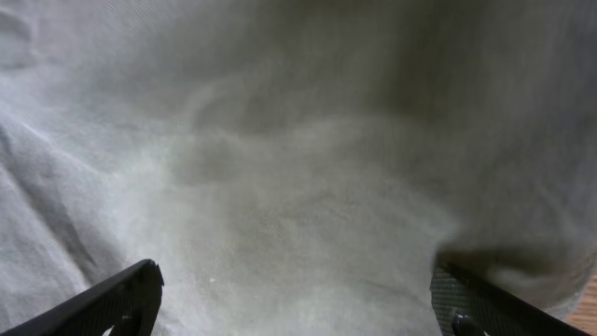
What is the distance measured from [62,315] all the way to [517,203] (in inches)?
4.89

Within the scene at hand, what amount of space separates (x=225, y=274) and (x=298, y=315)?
0.039 m

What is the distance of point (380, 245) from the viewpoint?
0.115 meters

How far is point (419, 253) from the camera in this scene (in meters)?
0.112

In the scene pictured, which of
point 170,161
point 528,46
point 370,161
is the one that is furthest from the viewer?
point 170,161

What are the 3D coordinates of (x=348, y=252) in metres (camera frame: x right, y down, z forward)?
(0.021, 0.034, 0.119)

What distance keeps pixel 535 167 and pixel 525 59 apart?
0.033 meters

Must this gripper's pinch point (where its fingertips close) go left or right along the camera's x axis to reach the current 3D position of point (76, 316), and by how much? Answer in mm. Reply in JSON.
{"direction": "left", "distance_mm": 44}

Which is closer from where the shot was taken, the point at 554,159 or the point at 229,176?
the point at 554,159

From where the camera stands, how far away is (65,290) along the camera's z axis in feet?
0.462

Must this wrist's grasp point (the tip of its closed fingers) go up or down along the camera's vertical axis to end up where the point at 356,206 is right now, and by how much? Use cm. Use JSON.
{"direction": "up", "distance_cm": 2.0}

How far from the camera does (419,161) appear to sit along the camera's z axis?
99 millimetres

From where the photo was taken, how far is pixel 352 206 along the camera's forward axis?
11.0cm

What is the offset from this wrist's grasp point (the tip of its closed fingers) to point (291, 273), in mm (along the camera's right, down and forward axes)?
(-2, 11, 36)

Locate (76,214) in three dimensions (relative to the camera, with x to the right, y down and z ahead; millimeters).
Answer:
(-100, 22, 137)

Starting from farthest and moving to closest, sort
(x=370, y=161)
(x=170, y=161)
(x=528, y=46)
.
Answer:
1. (x=170, y=161)
2. (x=370, y=161)
3. (x=528, y=46)

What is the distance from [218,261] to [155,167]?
0.050 m

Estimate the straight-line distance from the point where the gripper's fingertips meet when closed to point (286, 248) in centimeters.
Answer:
3.1

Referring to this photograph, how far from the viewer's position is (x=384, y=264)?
0.118 m

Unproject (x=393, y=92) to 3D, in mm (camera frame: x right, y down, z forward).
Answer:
(29, -22, 91)

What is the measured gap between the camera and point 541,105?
0.083 metres

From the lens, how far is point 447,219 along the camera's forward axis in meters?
0.104

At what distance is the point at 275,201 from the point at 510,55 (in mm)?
86

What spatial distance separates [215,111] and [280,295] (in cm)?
8.6

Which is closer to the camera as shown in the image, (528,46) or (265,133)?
(528,46)

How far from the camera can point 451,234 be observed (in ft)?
0.348

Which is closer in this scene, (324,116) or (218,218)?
(324,116)
